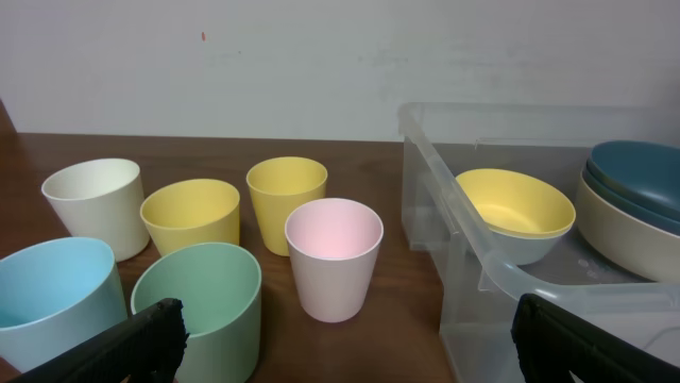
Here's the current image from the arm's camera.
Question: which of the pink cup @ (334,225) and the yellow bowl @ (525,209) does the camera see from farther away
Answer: yellow bowl

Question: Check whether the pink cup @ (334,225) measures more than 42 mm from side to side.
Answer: Yes.

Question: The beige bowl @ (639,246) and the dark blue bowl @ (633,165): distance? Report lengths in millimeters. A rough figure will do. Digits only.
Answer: 81

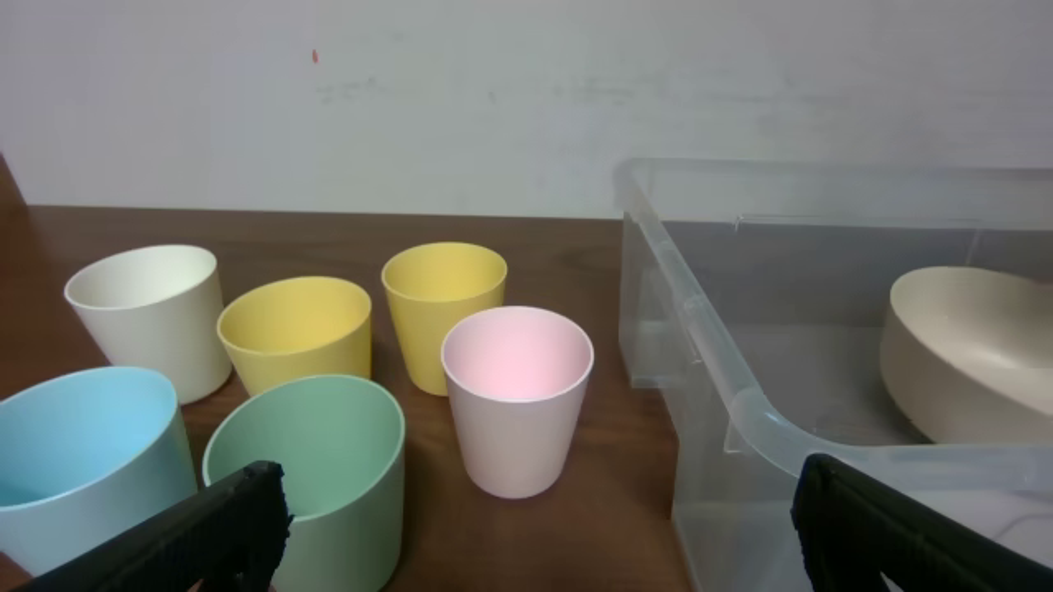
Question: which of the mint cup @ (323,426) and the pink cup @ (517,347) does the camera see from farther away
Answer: pink cup

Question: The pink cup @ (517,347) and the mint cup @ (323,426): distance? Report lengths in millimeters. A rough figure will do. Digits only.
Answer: 109

